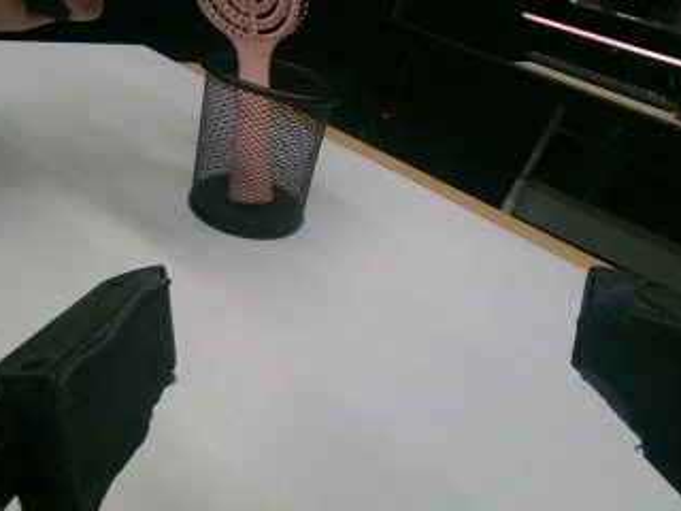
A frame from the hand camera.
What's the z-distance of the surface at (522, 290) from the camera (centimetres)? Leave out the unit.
35.3

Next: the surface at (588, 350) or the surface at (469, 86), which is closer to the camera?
surface at (588, 350)

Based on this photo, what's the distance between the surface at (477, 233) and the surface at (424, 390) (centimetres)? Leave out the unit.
21.9

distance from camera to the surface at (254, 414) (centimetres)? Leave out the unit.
19.6

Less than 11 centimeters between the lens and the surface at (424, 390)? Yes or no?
no

